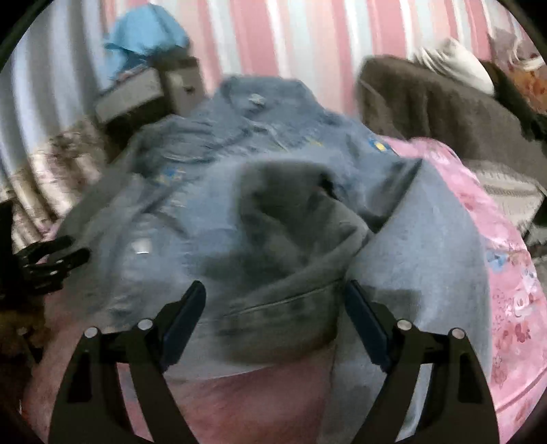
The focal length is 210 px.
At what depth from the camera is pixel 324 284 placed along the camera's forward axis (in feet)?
0.362

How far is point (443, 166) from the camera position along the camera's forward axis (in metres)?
0.258

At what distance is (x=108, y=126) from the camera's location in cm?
55.6

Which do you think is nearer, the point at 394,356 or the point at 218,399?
the point at 394,356

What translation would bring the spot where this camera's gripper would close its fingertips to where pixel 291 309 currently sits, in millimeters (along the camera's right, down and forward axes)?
(9, 11, -19)

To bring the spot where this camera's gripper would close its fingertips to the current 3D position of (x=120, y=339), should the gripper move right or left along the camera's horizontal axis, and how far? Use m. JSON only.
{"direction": "left", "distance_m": 0.056}

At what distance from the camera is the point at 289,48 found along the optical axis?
0.594m

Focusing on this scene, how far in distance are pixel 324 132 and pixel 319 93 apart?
55.3 cm

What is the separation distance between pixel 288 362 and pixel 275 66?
2.927 ft

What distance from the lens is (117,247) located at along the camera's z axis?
207mm

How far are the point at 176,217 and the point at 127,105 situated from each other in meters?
0.624

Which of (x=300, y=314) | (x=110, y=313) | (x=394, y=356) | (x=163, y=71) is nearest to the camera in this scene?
(x=394, y=356)

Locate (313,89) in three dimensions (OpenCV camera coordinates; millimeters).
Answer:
(156, -535, 702)

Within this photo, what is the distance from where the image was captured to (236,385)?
0.104m

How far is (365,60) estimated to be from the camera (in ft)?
1.834

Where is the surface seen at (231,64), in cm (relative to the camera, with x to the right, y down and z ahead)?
(-17.4, -65.4, 66.2)

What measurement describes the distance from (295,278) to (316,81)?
2.723ft

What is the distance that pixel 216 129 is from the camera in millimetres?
340

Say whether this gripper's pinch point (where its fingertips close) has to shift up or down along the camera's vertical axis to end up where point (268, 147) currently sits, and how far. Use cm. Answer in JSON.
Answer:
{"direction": "up", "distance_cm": 16.2}

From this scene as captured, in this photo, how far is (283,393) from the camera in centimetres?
9.7

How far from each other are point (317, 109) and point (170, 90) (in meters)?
0.515

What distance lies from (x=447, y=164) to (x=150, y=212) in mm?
473

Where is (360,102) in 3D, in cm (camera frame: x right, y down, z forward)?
(35.0, -49.4, 70.0)

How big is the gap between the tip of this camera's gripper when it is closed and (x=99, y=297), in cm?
18.5

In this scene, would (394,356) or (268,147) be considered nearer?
(394,356)

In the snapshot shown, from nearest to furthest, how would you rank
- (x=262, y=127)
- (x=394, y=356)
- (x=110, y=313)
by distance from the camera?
(x=394, y=356) → (x=110, y=313) → (x=262, y=127)

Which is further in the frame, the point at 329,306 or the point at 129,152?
the point at 129,152
